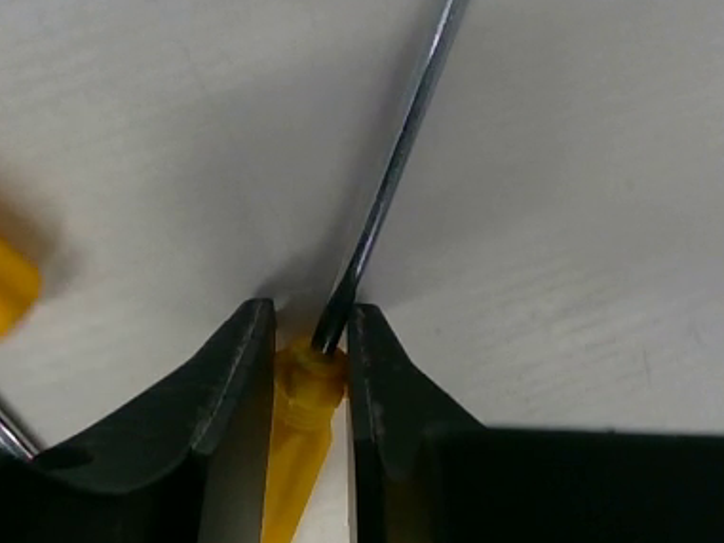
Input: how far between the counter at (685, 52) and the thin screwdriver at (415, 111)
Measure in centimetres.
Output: 4.9 cm.
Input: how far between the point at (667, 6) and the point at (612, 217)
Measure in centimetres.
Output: 4.0 cm.
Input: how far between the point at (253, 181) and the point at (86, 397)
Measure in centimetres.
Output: 6.0 cm.
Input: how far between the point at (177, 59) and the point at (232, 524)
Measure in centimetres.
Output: 7.3 cm.
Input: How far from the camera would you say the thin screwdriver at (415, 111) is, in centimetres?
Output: 12.9 cm.
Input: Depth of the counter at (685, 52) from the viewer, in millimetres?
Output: 130 mm.
